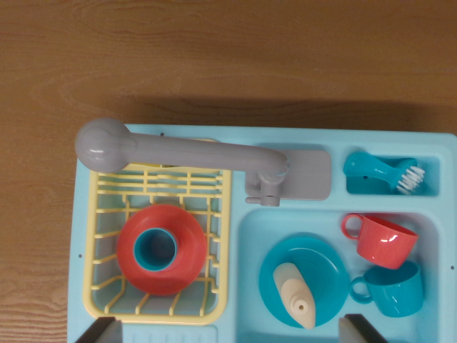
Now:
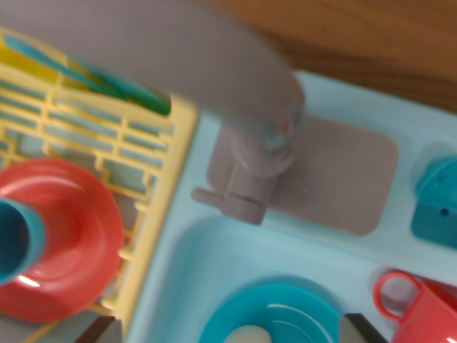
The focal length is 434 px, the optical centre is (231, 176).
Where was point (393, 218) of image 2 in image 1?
[337, 187]
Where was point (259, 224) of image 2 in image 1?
[278, 205]
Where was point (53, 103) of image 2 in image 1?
[149, 175]
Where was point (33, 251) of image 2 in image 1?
[176, 248]
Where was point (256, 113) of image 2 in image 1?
[278, 170]
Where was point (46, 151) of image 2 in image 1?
[151, 201]
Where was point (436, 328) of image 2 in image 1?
[374, 234]
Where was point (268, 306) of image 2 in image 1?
[289, 250]
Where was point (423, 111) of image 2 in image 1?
[338, 133]
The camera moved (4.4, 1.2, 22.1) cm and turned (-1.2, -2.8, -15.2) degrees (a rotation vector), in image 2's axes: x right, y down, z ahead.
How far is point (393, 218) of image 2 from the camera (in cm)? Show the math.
In image 1: (337, 187)
Lens distortion: small
Corrected for the turn = (337, 187) rotated by (1.2, 2.8, 15.2) degrees = (354, 209)
Disparity in x = 354 - 393 = -39 px
Pixels from centre = 354 - 231 = 123 px
Depth = (focal length × move right - pixels from centre × move ahead) / disparity = (434 × 4.4 - 123 × 22.1) / (-39) = (1909.6 - 2718.3) / (-39) = -808.7 / (-39) = 20.7 cm
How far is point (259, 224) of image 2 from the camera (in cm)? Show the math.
In image 1: (278, 205)
Lens distortion: small
Corrected for the turn = (278, 205) rotated by (1.2, 2.8, 15.2) degrees = (291, 210)
Disparity in x = 291 - 259 = 32 px
Pixels from centre = 291 - 231 = 60 px
Depth = (focal length × move right - pixels from centre × move ahead) / disparity = (434 × 4.4 - 60 × 22.1) / 32 = (1909.6 - 1326) / 32 = 583.6 / 32 = 18.2 cm
